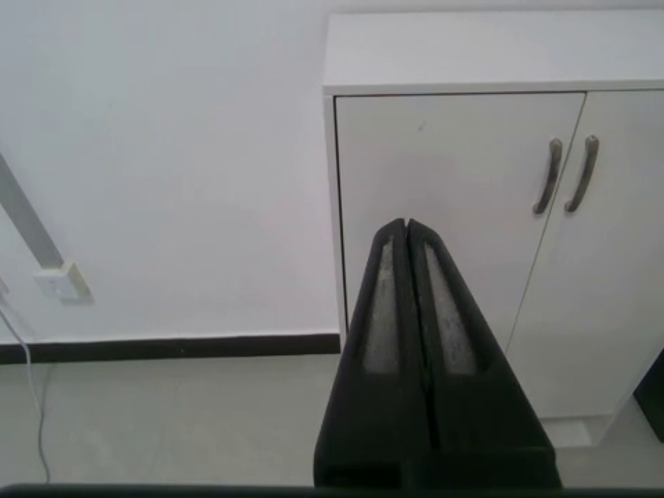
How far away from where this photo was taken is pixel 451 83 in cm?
38.2

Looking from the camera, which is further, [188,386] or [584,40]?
[188,386]

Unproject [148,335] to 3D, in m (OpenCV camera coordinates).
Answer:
(-0.393, 0.187, 1.009)

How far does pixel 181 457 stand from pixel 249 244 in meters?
0.440

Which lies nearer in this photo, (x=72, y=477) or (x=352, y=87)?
(x=352, y=87)

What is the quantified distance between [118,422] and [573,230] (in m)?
0.930

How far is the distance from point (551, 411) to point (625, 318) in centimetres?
25.0

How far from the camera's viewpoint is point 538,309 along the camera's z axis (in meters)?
0.574

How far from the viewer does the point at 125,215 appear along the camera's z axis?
805 mm

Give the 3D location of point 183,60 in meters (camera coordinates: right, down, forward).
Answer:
(-0.201, -0.257, 0.636)

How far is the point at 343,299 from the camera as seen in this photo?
0.551m

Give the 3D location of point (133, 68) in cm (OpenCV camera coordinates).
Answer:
(-27.0, -24.8, 64.6)

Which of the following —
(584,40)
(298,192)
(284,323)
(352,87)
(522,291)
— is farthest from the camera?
(284,323)

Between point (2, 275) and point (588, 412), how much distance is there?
1.110 metres

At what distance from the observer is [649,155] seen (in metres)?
0.425

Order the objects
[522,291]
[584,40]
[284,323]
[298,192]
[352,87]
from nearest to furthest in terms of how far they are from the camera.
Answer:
[352,87] → [584,40] → [522,291] → [298,192] → [284,323]

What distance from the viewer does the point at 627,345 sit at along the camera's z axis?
0.618 meters

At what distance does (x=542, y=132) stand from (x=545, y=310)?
0.265 meters

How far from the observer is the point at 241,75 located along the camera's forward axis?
2.117 ft

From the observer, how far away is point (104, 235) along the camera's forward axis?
83.6 cm

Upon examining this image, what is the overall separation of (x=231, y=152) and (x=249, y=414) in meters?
0.539

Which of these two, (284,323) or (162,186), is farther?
(284,323)

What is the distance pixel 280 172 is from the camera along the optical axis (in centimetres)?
74.1
